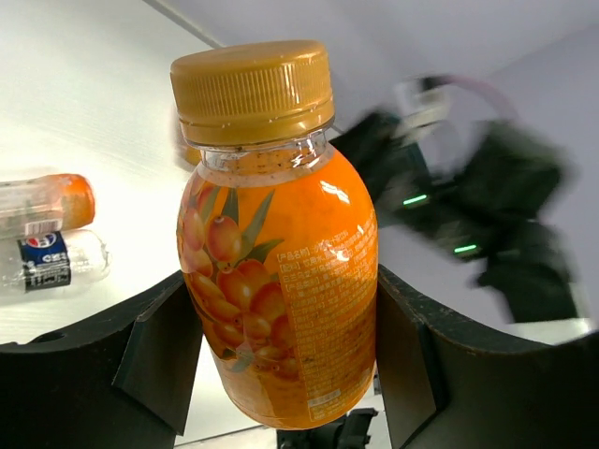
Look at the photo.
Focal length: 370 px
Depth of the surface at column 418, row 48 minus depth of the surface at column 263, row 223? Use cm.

72.9 cm

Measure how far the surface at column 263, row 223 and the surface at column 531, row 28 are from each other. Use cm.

96.6 cm

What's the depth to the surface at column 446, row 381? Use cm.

6.9 cm

